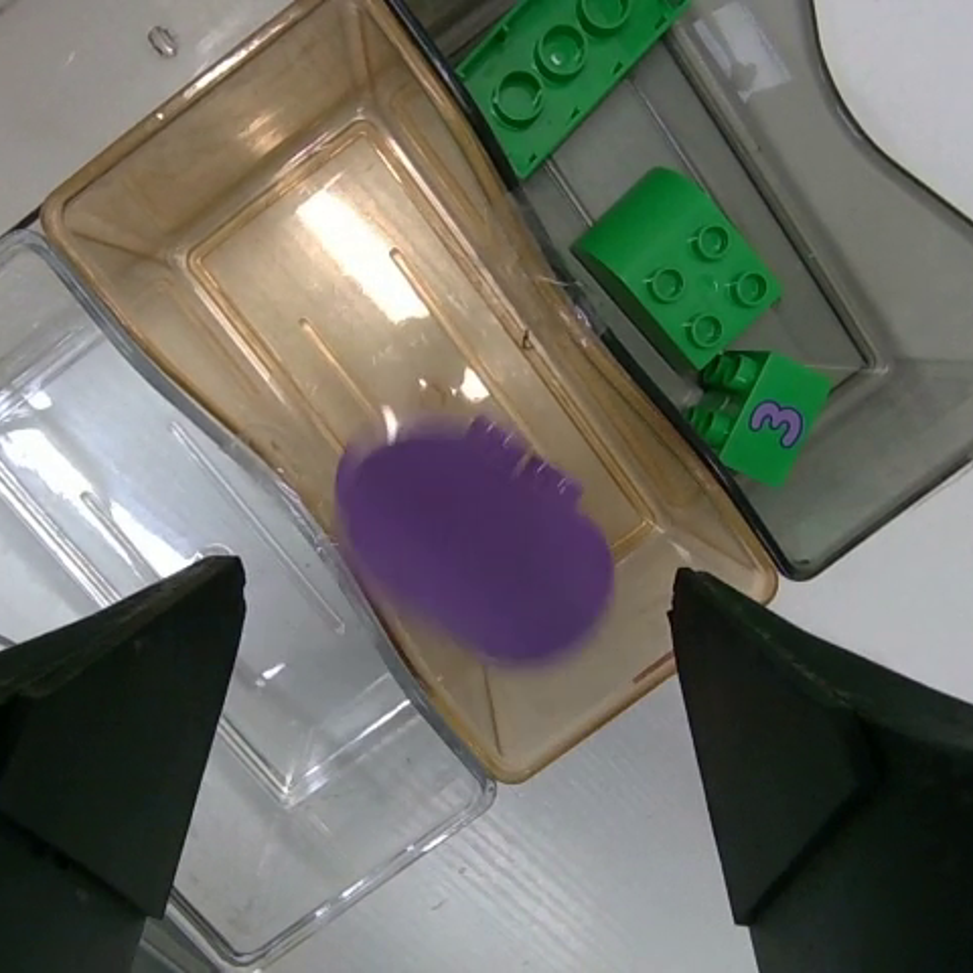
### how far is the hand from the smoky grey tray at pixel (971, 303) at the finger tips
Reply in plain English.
5.6 inches in a straight line.

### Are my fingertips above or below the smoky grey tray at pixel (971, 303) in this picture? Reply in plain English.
In the picture, the fingertips are below the smoky grey tray at pixel (971, 303).

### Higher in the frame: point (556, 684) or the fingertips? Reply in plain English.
In the frame, the fingertips appear higher than point (556, 684).

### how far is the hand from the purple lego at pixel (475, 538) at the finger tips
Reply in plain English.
1.8 inches in a straight line.

